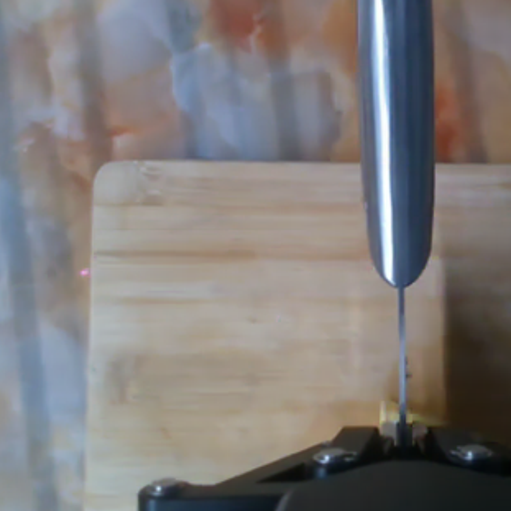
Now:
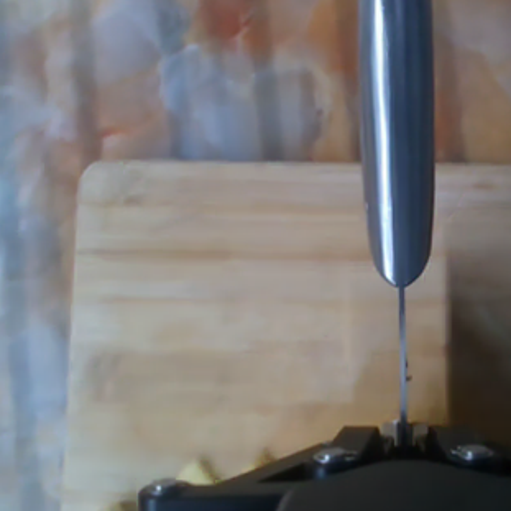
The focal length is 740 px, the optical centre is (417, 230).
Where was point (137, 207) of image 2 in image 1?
[154, 208]
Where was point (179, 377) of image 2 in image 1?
[201, 380]
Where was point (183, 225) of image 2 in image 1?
[203, 226]
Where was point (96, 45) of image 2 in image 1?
[105, 42]
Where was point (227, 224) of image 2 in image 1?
[249, 224]
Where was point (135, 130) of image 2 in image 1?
[148, 129]
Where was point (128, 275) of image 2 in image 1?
[147, 277]
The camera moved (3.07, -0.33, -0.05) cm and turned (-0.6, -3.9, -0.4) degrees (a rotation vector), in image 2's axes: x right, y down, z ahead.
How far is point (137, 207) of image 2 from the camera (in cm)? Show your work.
In image 1: (154, 208)
Lens distortion: small
Without the rotation = (154, 208) rotated by (0.6, 3.9, 0.4) degrees = (210, 199)
Disparity in x = 210 - 137 = 73 px
Pixels from centre = 210 - 417 = -207 px
Depth = (focal length × move right - pixels from centre × move ahead) / disparity = (740 × 3.07 - (-207) × (-0.05)) / 73 = (2271.8 - 10.35) / 73 = 2261.45 / 73 = 31.0 cm
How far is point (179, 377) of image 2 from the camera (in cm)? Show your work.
In image 1: (201, 380)
Lens distortion: small
Without the rotation = (201, 380) rotated by (0.6, 3.9, 0.4) degrees = (254, 368)
Disparity in x = 254 - 179 = 75 px
Pixels from centre = 254 - 417 = -163 px
Depth = (focal length × move right - pixels from centre × move ahead) / disparity = (740 × 3.07 - (-163) × (-0.05)) / 75 = (2271.8 - 8.15) / 75 = 2263.65 / 75 = 30.2 cm
